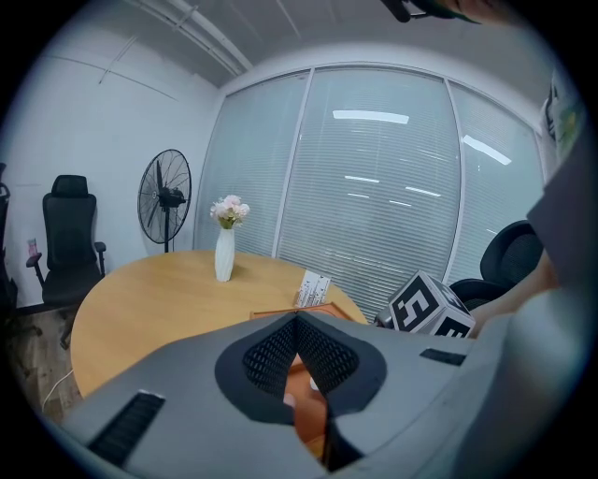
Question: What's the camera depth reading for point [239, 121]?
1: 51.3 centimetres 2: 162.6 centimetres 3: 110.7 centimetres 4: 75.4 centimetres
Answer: 3

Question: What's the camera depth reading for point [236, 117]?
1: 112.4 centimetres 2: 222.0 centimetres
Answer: 1

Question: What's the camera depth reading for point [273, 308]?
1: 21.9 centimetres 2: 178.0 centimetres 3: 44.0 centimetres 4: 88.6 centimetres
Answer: 3

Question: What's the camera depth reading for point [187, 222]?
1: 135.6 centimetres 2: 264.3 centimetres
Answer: 1

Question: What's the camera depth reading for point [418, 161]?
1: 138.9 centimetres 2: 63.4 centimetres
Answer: 2

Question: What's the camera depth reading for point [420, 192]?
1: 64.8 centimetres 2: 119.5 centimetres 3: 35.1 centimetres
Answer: 1

